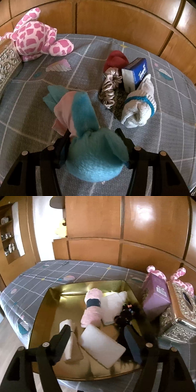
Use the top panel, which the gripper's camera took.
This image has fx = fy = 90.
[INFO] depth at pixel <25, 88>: 153 mm.
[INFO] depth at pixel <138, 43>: 317 mm.
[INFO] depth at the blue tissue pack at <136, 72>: 147 mm.
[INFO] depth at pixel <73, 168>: 66 mm.
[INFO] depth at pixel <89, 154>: 68 mm.
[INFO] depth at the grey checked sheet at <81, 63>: 205 mm.
